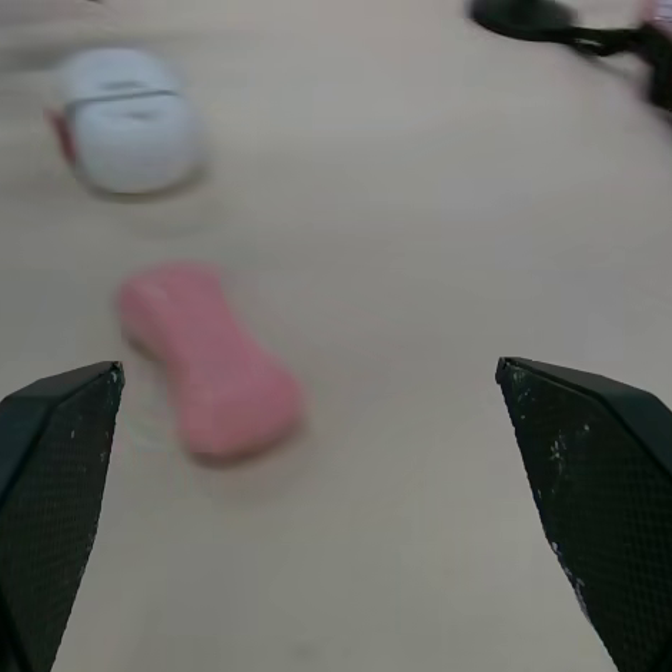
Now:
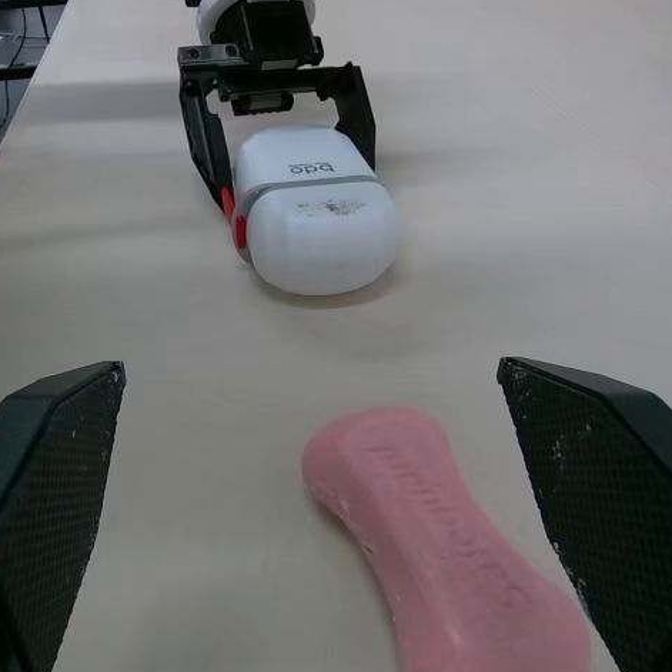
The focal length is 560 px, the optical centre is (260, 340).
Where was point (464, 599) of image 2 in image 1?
[214, 369]
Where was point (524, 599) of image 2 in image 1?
[255, 366]
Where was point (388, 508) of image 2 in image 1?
[168, 322]
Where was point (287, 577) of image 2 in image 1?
hidden
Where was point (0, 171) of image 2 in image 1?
out of view
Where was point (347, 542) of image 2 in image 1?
[147, 359]
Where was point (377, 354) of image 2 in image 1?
[179, 232]
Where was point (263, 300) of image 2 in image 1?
[89, 198]
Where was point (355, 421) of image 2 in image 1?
[149, 271]
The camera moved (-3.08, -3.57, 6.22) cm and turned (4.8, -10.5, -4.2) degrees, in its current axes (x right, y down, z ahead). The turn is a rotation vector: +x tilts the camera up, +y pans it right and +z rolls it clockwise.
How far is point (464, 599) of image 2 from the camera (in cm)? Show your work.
Same point in image 1: (214, 369)
Lens distortion: small
With the camera's turn undone = (214, 369) rotated by (-4.8, 10.5, 4.2) degrees = (313, 417)
Disparity in y = 417 - 599 = -182 px
Pixels from centre = 417 - 340 = 77 px
Depth = (focal length * move down - pixels from centre * move ahead) / disparity = (560 * (-3.57) - 77 * 6.22) / (-182) = (-1999.2 - 478.94) / (-182) = -2478.14 / (-182) = 13.6 cm
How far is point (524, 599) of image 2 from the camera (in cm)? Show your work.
Same point in image 1: (255, 366)
Lens distortion: small
With the camera's turn undone = (255, 366) rotated by (-4.8, 10.5, 4.2) degrees = (355, 418)
Disparity in y = 418 - 599 = -181 px
Pixels from centre = 418 - 340 = 78 px
Depth = (focal length * move down - pixels from centre * move ahead) / disparity = (560 * (-3.57) - 78 * 6.22) / (-181) = (-1999.2 - 485.16) / (-181) = -2484.36 / (-181) = 13.7 cm
